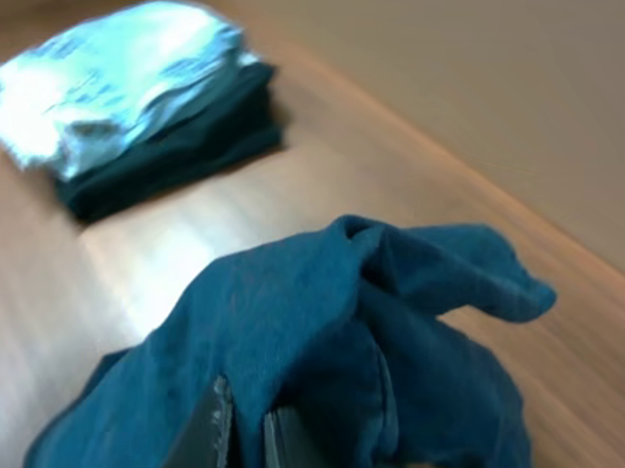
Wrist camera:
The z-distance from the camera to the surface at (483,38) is 16.8 inches.
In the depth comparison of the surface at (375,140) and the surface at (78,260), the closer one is the surface at (78,260).
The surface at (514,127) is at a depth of 17.7 inches.
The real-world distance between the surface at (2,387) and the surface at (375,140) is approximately 17.2 inches.
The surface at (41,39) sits 26.5 inches from the camera.
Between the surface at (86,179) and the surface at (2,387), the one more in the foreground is the surface at (2,387).
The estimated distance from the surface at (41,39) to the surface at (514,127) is 26.4 inches.
